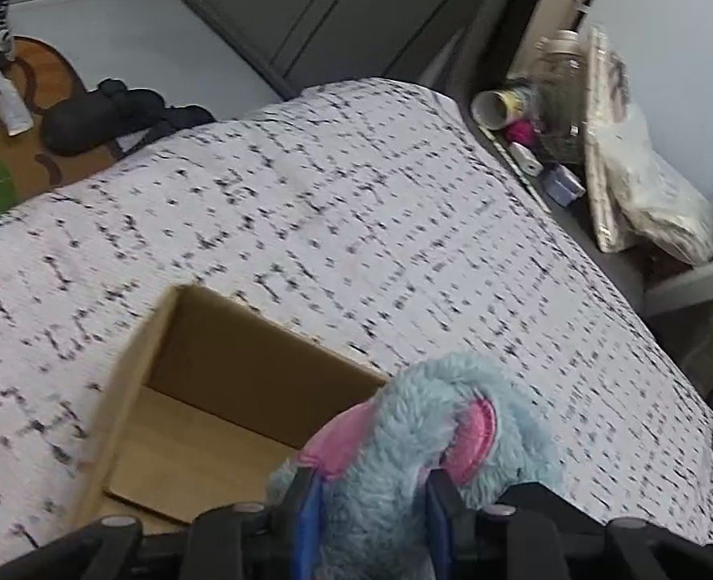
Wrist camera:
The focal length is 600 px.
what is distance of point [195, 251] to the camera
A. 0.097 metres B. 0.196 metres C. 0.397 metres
C. 0.397 metres
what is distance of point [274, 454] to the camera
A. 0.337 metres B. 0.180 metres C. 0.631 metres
A. 0.337 metres
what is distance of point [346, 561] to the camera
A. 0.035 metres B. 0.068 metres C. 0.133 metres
C. 0.133 metres
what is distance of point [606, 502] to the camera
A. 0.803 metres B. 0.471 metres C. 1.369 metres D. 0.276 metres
B. 0.471 metres
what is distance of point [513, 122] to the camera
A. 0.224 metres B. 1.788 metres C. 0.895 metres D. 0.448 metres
C. 0.895 metres
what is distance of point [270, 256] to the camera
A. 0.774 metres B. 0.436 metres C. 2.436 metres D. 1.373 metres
B. 0.436 metres
